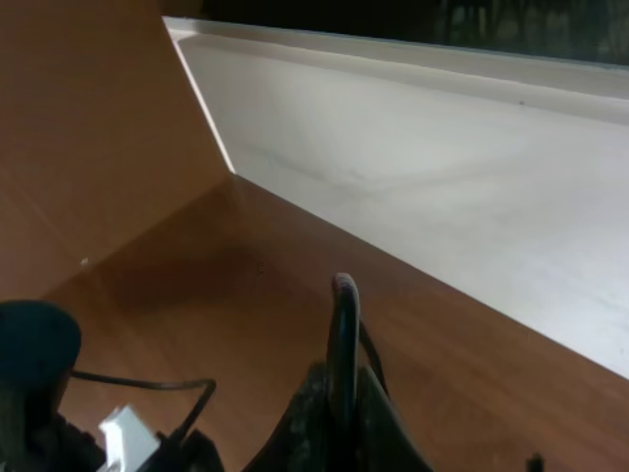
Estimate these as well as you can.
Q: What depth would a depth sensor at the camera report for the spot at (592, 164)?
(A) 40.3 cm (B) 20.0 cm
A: A
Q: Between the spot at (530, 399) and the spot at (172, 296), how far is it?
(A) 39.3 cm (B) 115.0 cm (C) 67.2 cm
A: C
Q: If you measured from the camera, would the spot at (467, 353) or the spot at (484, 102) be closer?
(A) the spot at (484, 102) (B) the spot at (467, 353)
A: A
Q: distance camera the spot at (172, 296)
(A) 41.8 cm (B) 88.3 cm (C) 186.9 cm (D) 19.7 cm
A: B
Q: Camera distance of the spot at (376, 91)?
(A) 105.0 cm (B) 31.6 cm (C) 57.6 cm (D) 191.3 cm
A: C
